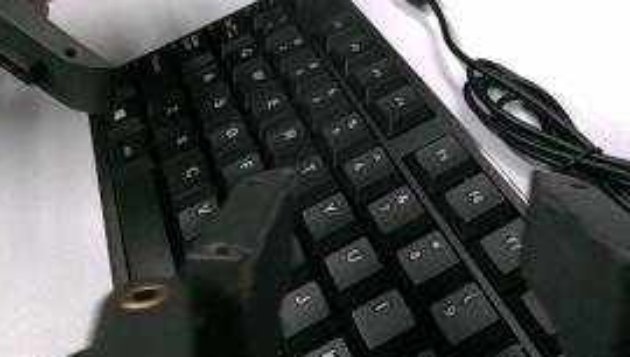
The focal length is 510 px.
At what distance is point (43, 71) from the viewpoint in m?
0.16

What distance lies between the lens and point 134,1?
30.6cm

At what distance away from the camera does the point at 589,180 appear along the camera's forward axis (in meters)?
0.15

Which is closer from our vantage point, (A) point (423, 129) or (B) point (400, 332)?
(B) point (400, 332)

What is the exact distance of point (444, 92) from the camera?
20.7cm

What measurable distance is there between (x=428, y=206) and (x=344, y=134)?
0.04 m

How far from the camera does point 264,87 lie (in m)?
0.21

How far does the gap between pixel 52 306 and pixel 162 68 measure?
107mm

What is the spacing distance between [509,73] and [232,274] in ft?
0.56

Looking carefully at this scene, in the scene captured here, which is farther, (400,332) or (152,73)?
(152,73)

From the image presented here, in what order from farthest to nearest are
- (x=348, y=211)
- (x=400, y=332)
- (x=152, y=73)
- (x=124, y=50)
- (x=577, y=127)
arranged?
(x=124, y=50) → (x=152, y=73) → (x=577, y=127) → (x=348, y=211) → (x=400, y=332)

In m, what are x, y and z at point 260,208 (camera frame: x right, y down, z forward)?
(-0.009, 0.005, 0.082)

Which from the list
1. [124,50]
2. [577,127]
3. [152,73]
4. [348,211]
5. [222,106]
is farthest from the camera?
[124,50]

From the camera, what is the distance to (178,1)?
29.4 cm

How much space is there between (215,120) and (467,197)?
0.10 m

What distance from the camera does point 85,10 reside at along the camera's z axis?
1.029 feet

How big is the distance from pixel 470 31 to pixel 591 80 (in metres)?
0.06

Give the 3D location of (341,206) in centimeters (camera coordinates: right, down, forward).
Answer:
(0.9, 0.9, 16.1)

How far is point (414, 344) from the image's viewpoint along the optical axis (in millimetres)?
132

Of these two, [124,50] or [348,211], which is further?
[124,50]

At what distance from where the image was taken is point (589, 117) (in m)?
0.18

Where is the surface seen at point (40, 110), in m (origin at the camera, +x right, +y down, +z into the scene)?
(-0.137, -0.034, 0.265)

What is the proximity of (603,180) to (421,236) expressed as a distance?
64 mm
